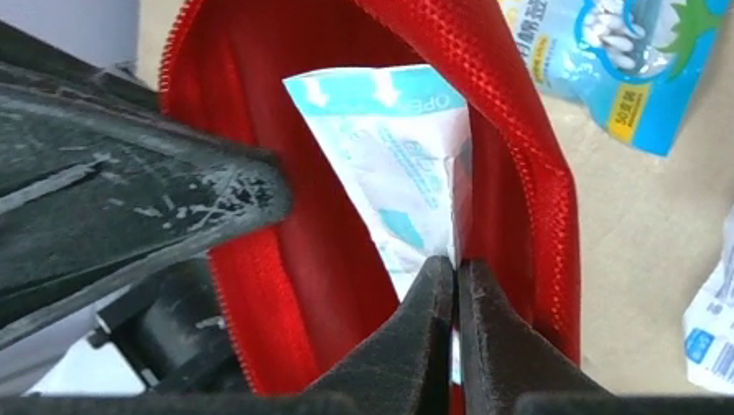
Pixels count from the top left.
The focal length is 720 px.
est. distance the spot at x=723, y=112 to the blue-and-white packet near x=387, y=153: 9.0 inches
depth reading for the blue-and-white packet near x=387, y=153: 5.1 inches
the spot at x=109, y=37 distance from the spot at x=511, y=71: 22.5 inches
depth offset the spot at x=723, y=112 relative to the spot at x=188, y=142: 6.3 inches
farther from lens, the spot at x=511, y=71 or the spot at x=218, y=127: the spot at x=218, y=127
dist the spot at x=160, y=37 to the spot at x=218, y=127: 18.3 inches
depth reading for the spot at x=120, y=364: 15.3 inches
viewer distance to the spot at x=160, y=37: 22.7 inches
